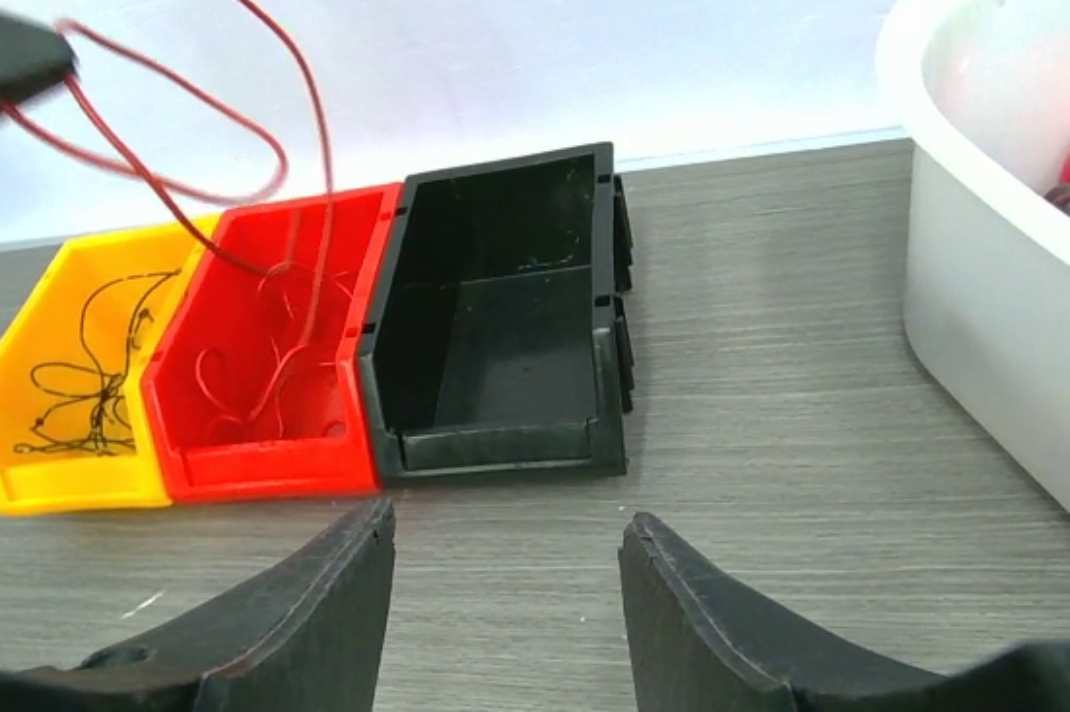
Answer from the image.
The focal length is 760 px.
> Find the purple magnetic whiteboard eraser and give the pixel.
no purple magnetic whiteboard eraser visible
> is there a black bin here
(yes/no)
yes
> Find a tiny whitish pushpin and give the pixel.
tiny whitish pushpin not found
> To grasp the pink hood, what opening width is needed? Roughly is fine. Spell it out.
pink hood not found
